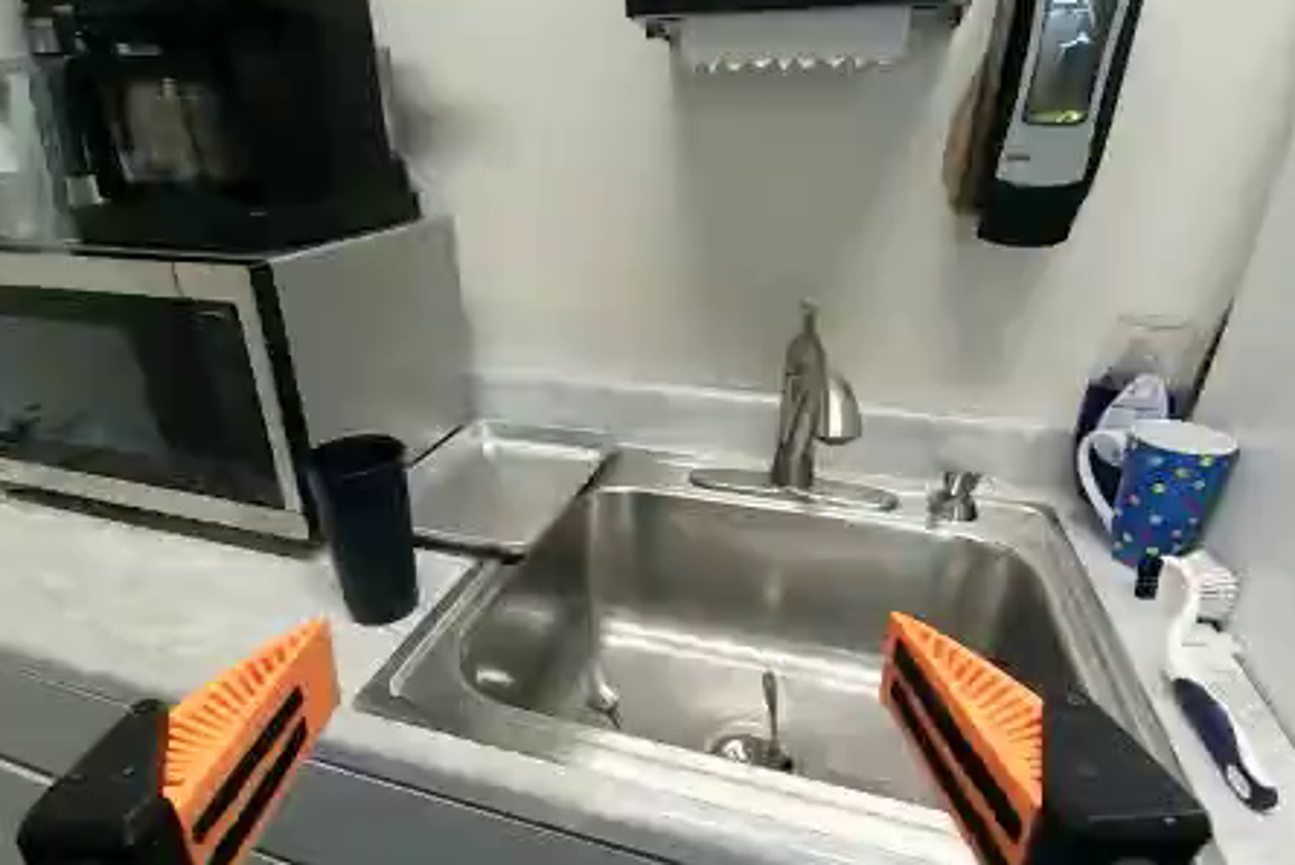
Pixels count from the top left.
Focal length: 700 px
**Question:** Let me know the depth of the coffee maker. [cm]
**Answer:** 69 cm.

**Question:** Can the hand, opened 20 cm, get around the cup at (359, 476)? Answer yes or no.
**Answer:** Yes.

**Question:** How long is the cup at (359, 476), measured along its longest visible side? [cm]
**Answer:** 18 cm.

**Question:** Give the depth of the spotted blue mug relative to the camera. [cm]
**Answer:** 68 cm.

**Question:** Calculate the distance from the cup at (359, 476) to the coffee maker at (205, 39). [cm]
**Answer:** 48 cm.

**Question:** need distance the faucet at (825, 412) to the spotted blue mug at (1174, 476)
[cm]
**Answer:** 35 cm.

